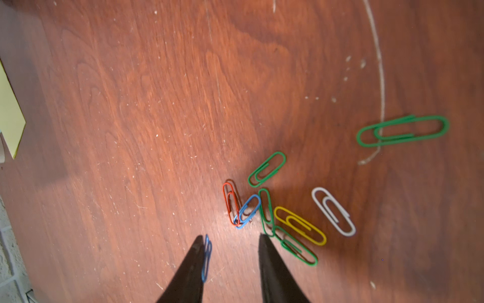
[request] Which way to the larger green clip seen at (403,130) from the tool tip, left or right?
a. right
b. left
[reply] a. right
[request] How much distance separates the camera from the larger green clip seen at (403,130)?
a. 0.069 metres
b. 0.135 metres
[reply] a. 0.069 metres
[request] How far above or below the gripper's pointing line is the larger green clip seen at (403,130) in the wrist camera image?
a. down: 0.063 metres
b. up: 0.063 metres
[reply] b. up: 0.063 metres
